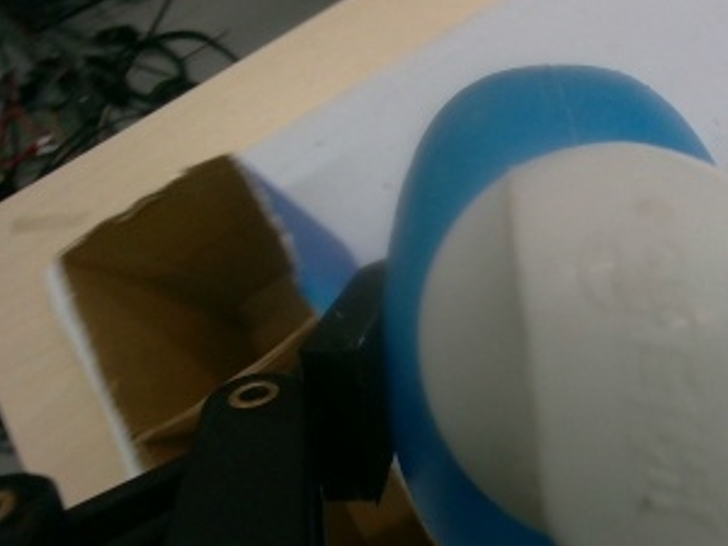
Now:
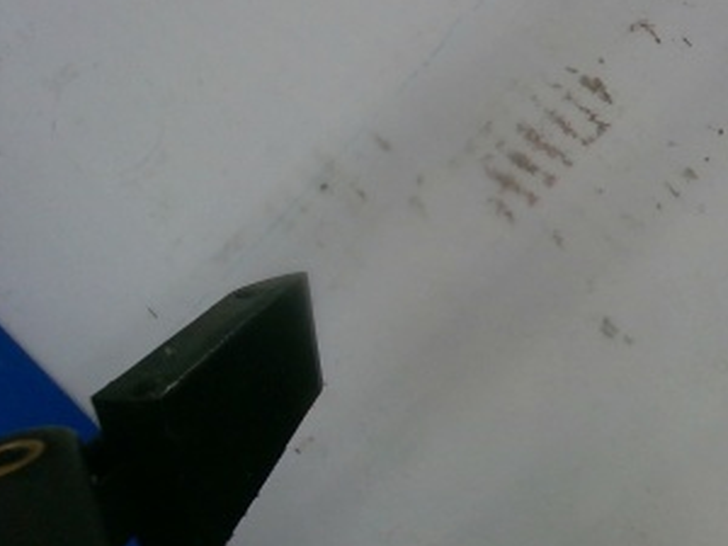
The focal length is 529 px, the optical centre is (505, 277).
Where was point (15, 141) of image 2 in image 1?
[390, 182]
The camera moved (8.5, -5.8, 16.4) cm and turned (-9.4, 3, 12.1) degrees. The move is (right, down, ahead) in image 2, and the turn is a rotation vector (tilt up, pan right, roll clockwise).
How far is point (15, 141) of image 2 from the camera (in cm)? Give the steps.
Match in image 1: (390, 182)
Lens distortion: small
Without the rotation = (390, 182) rotated by (9.4, -3, -12.1) degrees = (328, 119)
Parallax in x = 328 - 15 = 313 px
Pixels from centre = 328 - 505 = -177 px
Depth = (focal length · move right - pixels from centre · move ahead) / parallax = (529 · 8.5 - (-177) · 16.4) / 313 = (4496.5 - (-2902.8)) / 313 = 7399.3 / 313 = 23.6 cm
